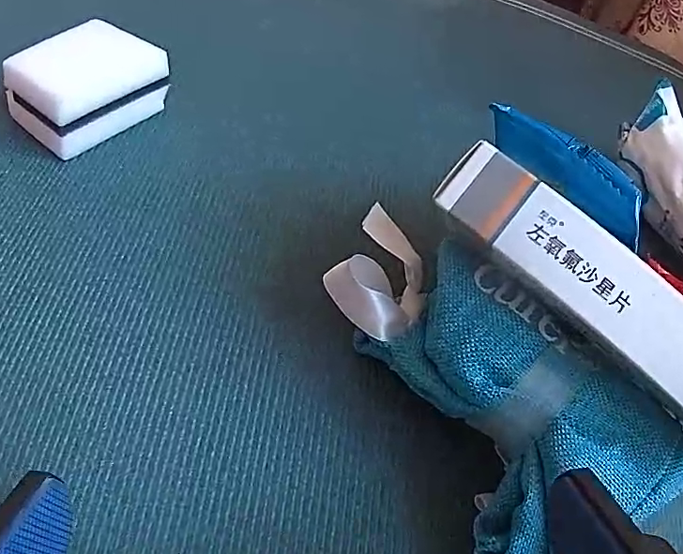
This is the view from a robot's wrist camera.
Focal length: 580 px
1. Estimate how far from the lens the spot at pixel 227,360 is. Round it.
6 inches
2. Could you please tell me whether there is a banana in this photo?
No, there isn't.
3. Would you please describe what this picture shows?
A white block with a dark middle layer sits on a dark green ribbed surface, across from a teal fabric pouch, a white box with Chinese writing and some shiny packets, with gripper tips at the bottom edge.
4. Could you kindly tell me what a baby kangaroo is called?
A joey.
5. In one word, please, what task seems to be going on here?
Tidying
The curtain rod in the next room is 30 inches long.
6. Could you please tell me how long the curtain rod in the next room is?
The curtain rod is 30 inches long.
